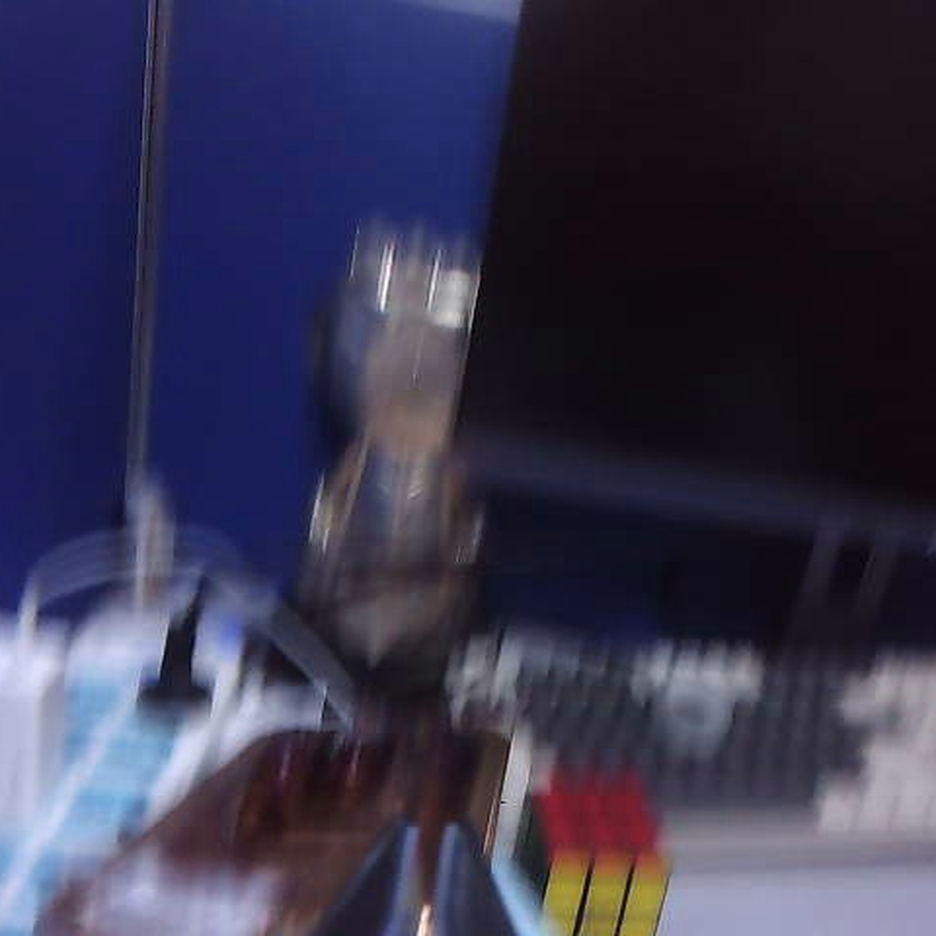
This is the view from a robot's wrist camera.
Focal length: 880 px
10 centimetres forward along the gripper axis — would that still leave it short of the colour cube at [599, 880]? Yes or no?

Yes.

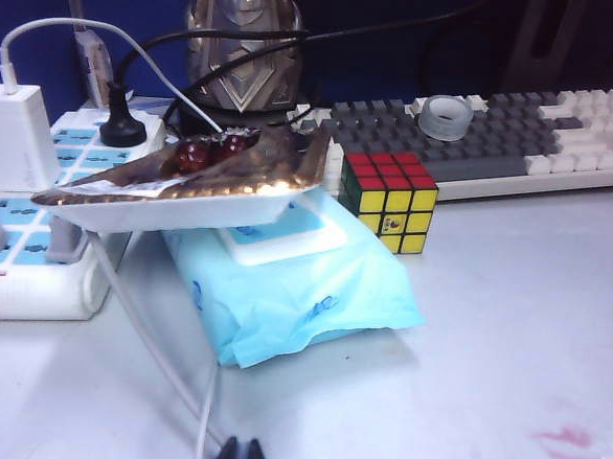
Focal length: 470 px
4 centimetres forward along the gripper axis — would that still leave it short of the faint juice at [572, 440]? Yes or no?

Yes.

